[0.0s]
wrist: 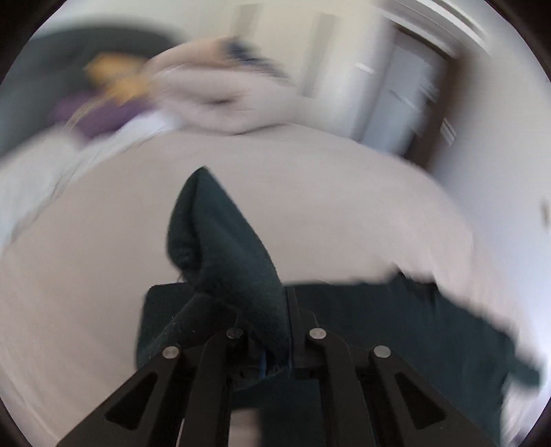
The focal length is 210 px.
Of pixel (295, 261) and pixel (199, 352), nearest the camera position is pixel (199, 352).
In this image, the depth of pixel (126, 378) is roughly 13.0 centimeters.
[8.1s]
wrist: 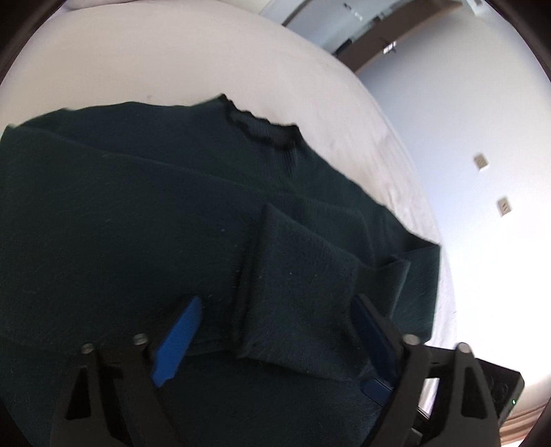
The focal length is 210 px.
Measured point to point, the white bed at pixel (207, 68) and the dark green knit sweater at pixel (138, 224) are 24.6 centimeters apart.
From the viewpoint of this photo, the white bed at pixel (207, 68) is 20.7 centimeters away.
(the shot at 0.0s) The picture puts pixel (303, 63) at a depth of 145.8 centimeters.
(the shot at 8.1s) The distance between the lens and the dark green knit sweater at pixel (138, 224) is 9.8 centimeters.
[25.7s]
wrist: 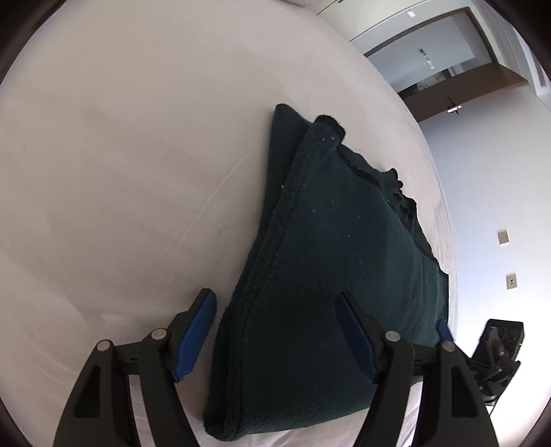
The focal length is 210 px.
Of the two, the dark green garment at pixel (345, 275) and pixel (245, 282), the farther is the dark green garment at pixel (345, 275).
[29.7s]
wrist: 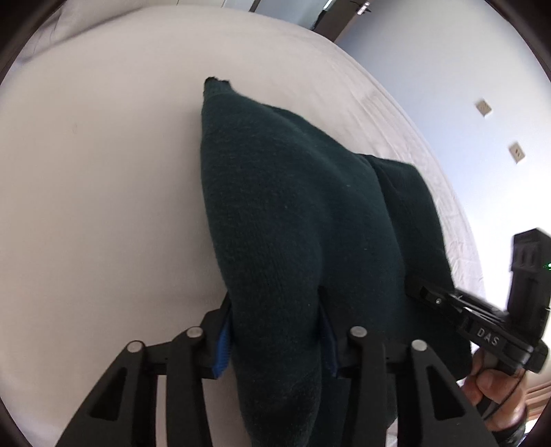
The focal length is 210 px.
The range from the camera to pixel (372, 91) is 44.7 centimeters.
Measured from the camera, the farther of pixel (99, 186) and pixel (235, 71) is pixel (235, 71).
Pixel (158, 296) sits 11.9 centimeters from the camera.
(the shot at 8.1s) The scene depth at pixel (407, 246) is 25.5 centimeters.
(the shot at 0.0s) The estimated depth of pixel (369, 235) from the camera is 38.3 centimeters.
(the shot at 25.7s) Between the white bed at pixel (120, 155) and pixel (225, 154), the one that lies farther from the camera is pixel (225, 154).
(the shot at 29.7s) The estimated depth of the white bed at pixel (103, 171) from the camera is 12.7 centimeters.
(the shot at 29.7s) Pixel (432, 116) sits 87.2 centimeters from the camera.
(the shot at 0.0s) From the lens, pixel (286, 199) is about 41.2 centimeters away.
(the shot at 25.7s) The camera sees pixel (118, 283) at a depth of 8.2 centimeters.
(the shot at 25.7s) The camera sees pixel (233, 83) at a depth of 15.5 centimeters.
